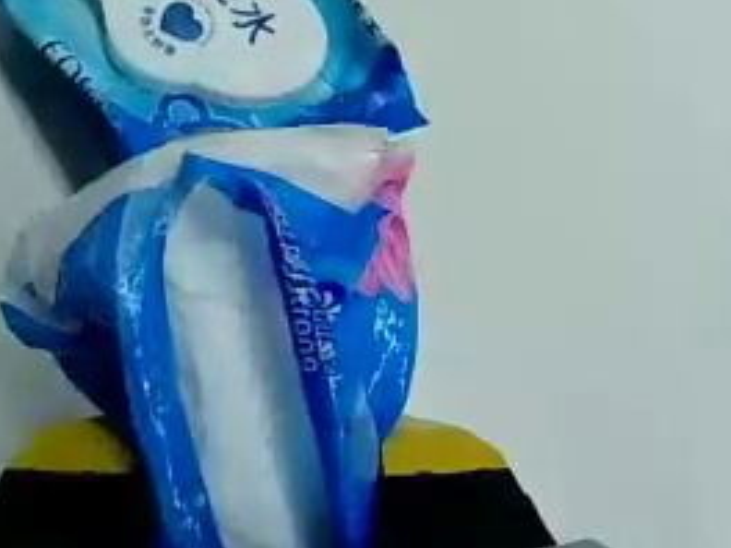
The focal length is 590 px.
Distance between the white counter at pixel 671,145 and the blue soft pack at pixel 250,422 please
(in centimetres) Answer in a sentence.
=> The white counter at pixel 671,145 and the blue soft pack at pixel 250,422 are 31.3 centimetres apart.
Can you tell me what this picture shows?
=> A close-up from a gripper camera shows crinkled blue and white plastic packaging with printed lettering against a plain pale surface, with black and yellow gripper parts at the bottom.
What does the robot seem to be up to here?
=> Handling soft plastic packs
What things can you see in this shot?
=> blue and white plastic packs, black and yellow gripper parts, pale surface
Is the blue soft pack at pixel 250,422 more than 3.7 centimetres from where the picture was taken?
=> Yes.
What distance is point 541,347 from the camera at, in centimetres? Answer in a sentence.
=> From where the picture was taken, point 541,347 is about 25.0 centimetres away.
